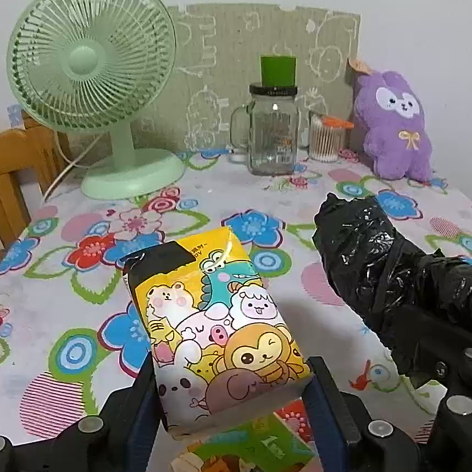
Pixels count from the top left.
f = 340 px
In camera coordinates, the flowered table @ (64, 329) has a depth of 27.5 cm.
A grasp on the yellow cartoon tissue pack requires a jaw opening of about 4.5 cm.
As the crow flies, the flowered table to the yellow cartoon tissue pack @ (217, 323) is 22.2 cm.
